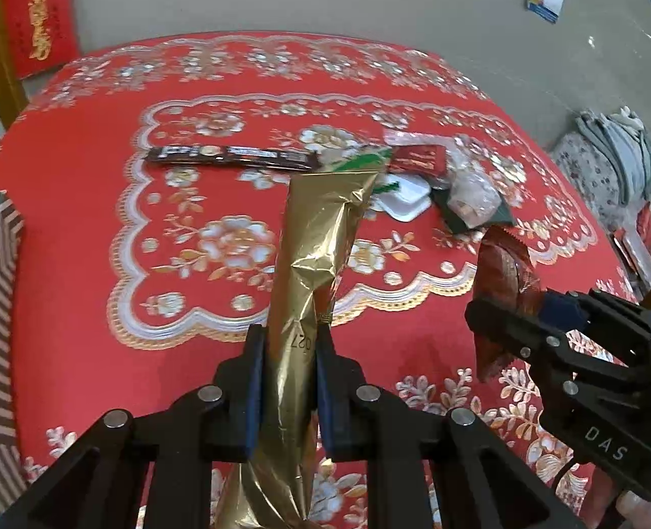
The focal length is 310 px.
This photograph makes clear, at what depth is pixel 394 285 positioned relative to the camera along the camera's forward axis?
0.696 feet

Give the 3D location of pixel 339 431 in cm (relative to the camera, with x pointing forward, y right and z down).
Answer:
(7.2, 0.5, 4.3)

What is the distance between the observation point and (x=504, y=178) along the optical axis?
0.34 meters

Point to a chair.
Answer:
(583, 173)

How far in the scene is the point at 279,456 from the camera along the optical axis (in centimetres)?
8.8

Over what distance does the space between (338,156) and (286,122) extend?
0.235 ft

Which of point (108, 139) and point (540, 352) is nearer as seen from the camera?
point (540, 352)

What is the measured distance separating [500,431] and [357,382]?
0.510 ft

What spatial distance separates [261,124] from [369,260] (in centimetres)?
18.0

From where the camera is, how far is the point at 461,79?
541mm

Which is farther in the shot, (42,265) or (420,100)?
(420,100)

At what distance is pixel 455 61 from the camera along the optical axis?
25.89 inches

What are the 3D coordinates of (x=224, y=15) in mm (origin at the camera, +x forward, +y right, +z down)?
(446, -180, -487)

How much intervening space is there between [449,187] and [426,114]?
200 millimetres

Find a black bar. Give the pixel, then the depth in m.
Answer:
[232,156], 0.236 m

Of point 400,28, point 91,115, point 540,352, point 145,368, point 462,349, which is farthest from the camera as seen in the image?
point 400,28

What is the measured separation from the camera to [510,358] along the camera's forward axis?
0.14m

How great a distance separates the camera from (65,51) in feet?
1.10

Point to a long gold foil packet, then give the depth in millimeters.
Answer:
(313,270), 116 millimeters

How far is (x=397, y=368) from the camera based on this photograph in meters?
0.18
